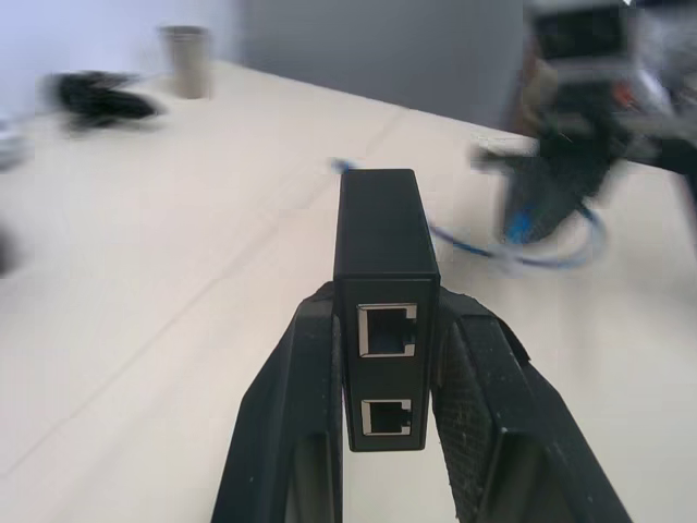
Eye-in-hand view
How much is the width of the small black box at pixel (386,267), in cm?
Roughly 1.9 cm
